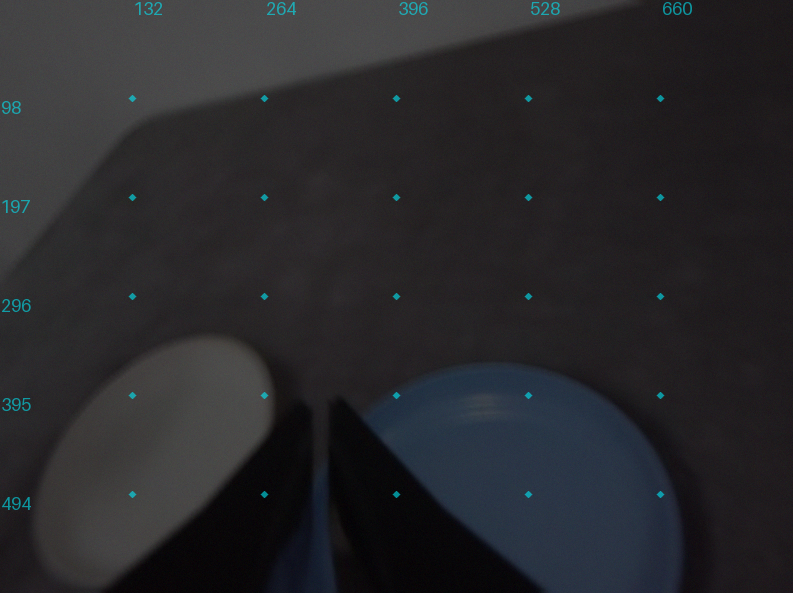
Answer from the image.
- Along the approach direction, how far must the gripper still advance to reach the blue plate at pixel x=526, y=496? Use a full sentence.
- Counting only the direction the gripper points, the blue plate at pixel x=526, y=496 is ahead of the jaw tips by 21.1cm.
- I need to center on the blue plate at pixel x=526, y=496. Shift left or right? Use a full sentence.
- The blue plate at pixel x=526, y=496 is positioned to the gripper's right.
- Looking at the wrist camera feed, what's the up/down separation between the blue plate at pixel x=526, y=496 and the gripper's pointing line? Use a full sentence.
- Seen from the wrist camera, the blue plate at pixel x=526, y=496 sits off the gripper axis vertically, at 19.1cm down.
